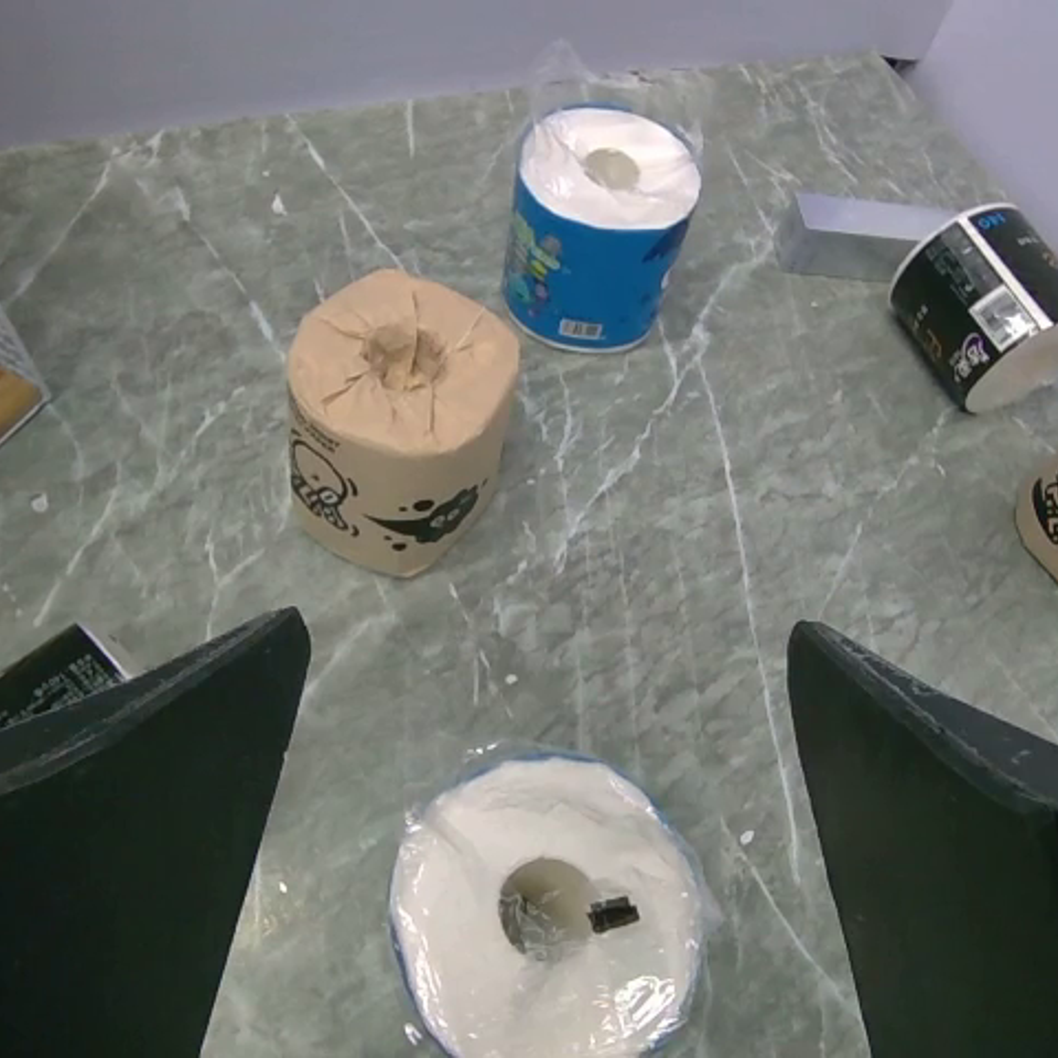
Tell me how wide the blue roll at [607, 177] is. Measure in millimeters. 99 millimeters
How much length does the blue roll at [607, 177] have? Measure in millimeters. 144 millimeters
